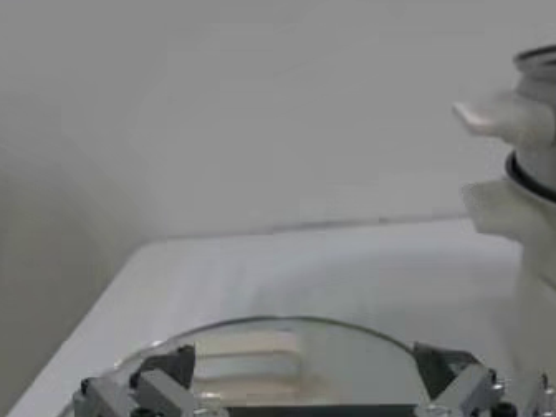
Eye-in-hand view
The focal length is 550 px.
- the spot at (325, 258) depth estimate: 62.3 centimetres.
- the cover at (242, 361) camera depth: 33.1 centimetres.
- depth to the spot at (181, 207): 72.0 centimetres.
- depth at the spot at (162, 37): 65.3 centimetres.
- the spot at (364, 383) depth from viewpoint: 39.4 centimetres.
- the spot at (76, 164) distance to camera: 70.9 centimetres.
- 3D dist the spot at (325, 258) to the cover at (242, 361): 30.4 centimetres.
